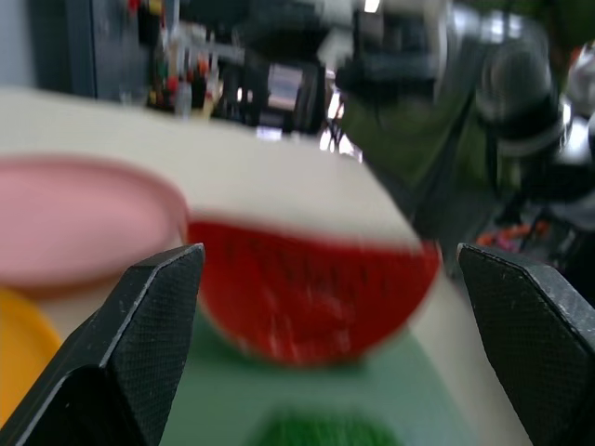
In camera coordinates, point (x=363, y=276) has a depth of 21.9 cm.
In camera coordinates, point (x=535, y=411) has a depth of 6.8 cm.
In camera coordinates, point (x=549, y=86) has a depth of 30.5 cm.
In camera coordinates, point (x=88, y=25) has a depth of 90.9 cm.
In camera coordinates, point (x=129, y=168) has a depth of 37.9 cm.
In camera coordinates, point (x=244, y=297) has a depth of 20.9 cm.
